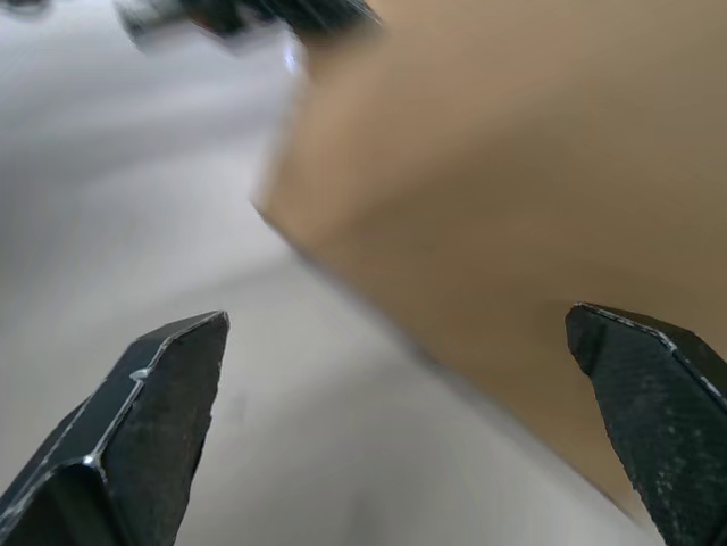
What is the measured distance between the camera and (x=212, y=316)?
0.10m

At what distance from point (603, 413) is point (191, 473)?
0.260 ft

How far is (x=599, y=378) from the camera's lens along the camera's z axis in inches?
3.52

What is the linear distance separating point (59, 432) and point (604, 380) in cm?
9.3

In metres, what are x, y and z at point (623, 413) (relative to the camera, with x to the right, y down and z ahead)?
(0.049, 0.026, 0.081)

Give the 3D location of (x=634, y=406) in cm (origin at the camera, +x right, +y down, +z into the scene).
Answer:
(4.9, 2.4, 7.8)

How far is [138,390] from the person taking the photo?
64 mm

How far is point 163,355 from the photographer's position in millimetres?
71

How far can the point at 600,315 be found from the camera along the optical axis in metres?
0.09

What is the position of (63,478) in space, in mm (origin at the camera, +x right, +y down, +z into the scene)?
(-37, 26, 55)

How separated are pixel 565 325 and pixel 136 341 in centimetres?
9.0

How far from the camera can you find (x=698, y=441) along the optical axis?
0.208ft

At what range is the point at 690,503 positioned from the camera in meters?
0.07

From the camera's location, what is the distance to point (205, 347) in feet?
0.29

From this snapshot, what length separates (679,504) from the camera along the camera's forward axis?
0.07 m

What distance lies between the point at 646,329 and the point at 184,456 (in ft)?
0.27
